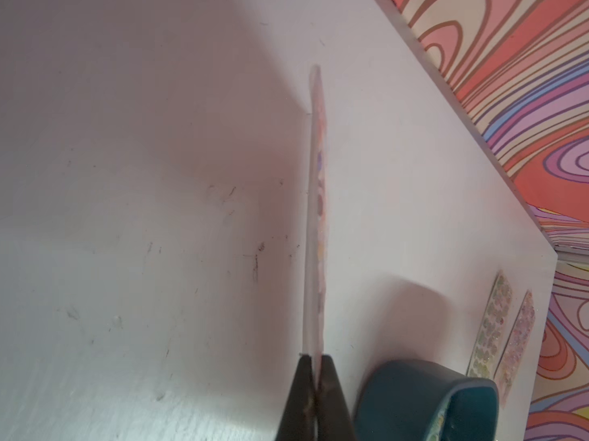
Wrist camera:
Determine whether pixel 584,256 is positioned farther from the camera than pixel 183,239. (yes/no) Yes
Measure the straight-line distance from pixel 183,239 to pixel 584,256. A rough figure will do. ~921 millimetres
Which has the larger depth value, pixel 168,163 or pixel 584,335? Pixel 584,335
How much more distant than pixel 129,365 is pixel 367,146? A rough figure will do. ~81 millimetres
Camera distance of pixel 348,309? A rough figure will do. ~218 millimetres
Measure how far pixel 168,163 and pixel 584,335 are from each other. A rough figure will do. ~923 millimetres
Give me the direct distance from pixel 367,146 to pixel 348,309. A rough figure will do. ~126 millimetres
